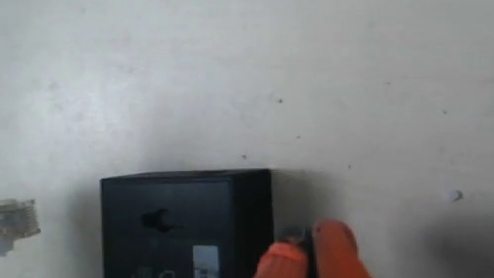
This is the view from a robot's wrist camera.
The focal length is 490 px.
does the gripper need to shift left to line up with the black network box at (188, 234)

yep

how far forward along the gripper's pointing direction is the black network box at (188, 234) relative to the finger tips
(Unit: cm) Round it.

2 cm or so.

